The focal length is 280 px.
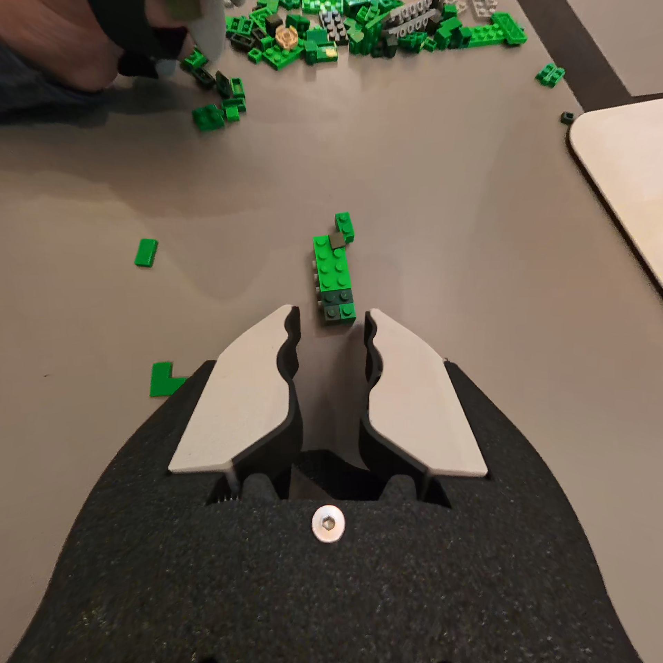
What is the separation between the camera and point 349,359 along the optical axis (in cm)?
14.7

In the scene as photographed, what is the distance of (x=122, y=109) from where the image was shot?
181 mm

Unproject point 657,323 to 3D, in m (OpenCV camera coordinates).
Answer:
(0.192, -0.005, 0.164)

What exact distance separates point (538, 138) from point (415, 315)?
168 millimetres

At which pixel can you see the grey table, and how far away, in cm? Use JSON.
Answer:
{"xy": [430, 215], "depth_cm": 17.5}

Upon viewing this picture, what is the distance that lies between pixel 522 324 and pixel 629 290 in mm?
76

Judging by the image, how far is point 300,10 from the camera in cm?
21.8

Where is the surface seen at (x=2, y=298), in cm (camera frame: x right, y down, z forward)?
(-16.9, -1.7, 14.3)

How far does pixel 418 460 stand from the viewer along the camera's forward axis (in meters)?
0.064

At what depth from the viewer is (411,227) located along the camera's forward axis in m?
0.172

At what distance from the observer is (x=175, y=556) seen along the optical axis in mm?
45

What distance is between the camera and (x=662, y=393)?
0.152m

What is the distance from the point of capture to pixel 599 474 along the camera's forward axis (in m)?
0.139

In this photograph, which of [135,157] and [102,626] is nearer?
[102,626]

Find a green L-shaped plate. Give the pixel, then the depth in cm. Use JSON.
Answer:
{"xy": [163, 378], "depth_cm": 13.5}

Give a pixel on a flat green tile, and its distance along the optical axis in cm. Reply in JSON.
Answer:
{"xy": [146, 252], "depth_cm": 15.2}

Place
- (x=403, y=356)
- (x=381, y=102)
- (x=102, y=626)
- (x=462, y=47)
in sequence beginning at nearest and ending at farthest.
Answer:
1. (x=102, y=626)
2. (x=403, y=356)
3. (x=381, y=102)
4. (x=462, y=47)

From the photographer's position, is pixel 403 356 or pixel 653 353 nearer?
pixel 403 356

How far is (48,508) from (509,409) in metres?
0.219

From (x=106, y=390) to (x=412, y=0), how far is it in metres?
0.360
